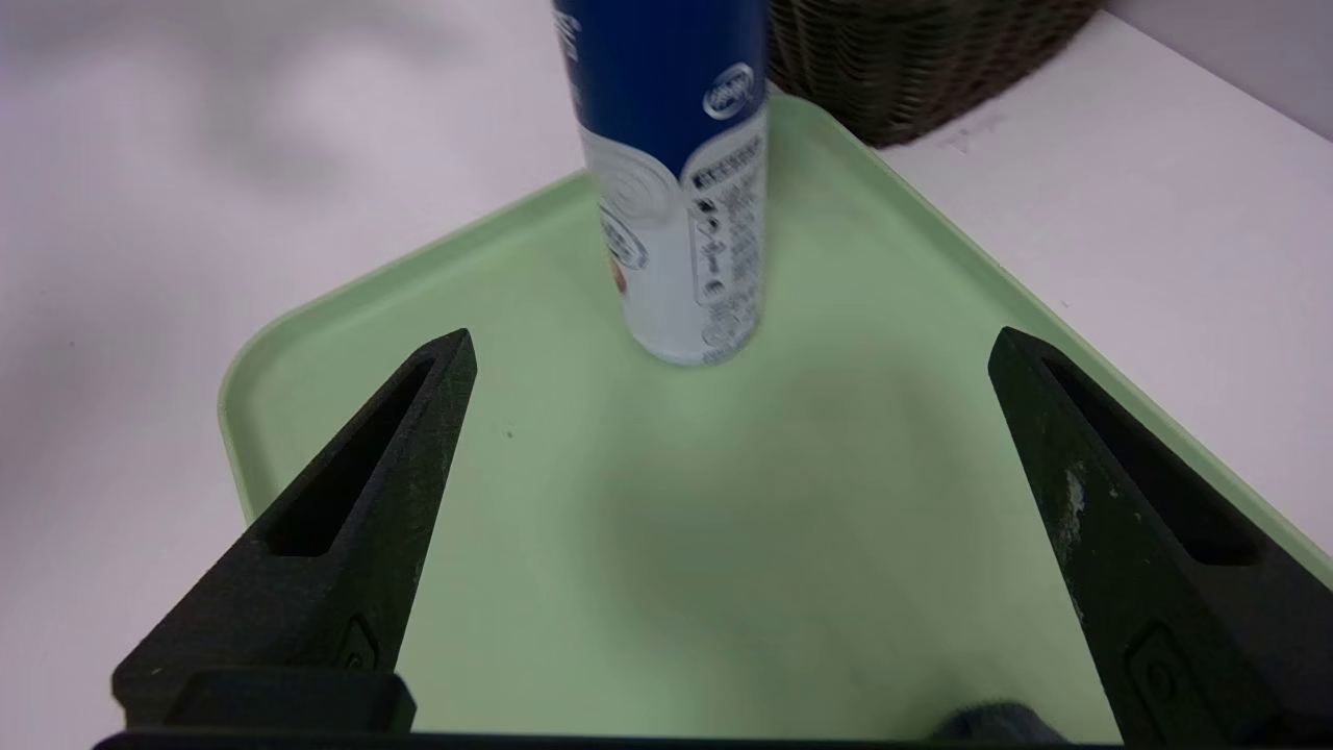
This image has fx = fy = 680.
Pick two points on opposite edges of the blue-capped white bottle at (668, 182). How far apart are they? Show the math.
Physical span ≈ 4.5 cm
Endpoints: (596, 183), (766, 181)
Span in pixels = sqrt((766 - 596)^2 + (183 - 181)^2) = 170 px
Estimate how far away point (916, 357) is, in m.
0.244
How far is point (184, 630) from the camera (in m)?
0.064
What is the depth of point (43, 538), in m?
0.238
